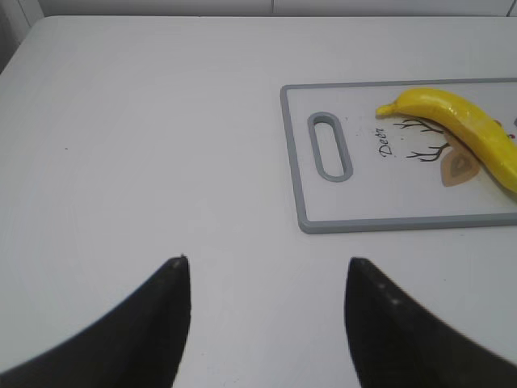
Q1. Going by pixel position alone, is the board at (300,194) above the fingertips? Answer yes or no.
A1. yes

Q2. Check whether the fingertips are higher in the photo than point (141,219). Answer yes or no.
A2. no

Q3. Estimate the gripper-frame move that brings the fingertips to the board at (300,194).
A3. right by 0.039m, then down by 0.086m, then forward by 0.288m

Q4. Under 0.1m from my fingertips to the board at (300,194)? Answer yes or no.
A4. no

